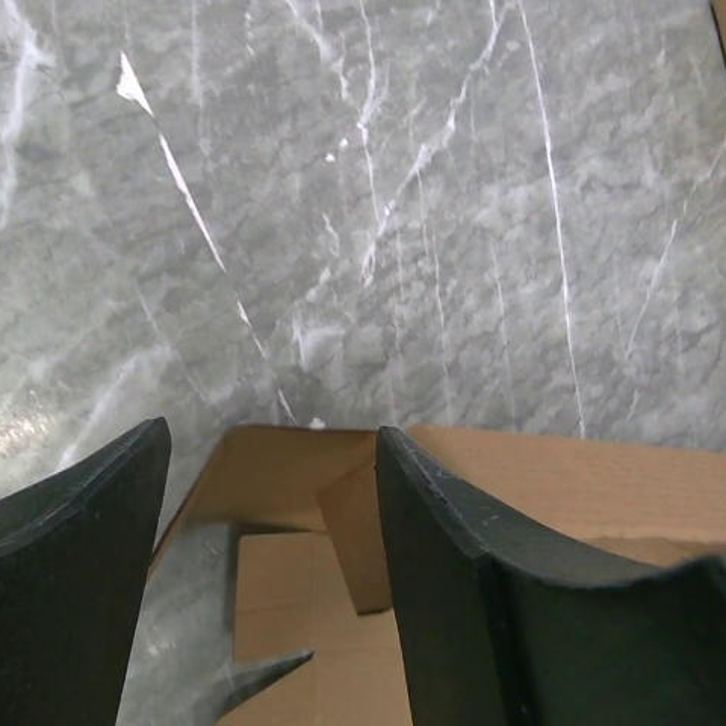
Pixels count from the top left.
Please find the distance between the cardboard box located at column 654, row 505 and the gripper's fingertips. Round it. Estimated at 4 in.
